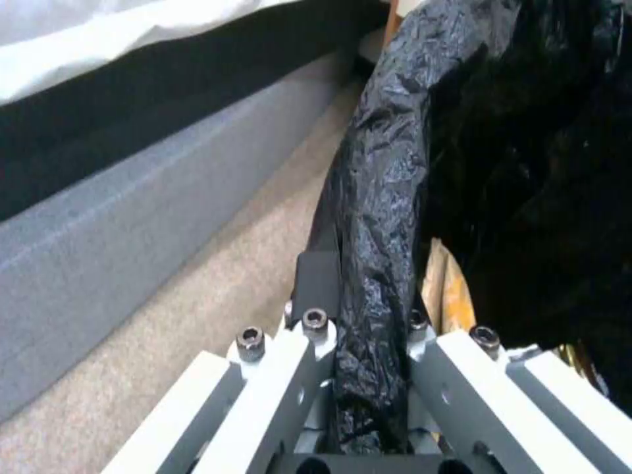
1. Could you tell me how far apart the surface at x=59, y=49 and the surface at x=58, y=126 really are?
0.086 meters
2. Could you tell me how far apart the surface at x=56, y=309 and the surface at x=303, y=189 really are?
0.469 meters
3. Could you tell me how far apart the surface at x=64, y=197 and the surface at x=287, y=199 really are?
0.405 meters
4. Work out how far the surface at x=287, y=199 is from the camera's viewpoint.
Around 0.708 meters.
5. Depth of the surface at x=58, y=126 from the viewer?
Approximately 0.334 meters.
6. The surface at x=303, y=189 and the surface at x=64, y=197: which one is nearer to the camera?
It looks like the surface at x=64, y=197 is nearer.
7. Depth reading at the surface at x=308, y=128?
Depth: 0.810 meters.
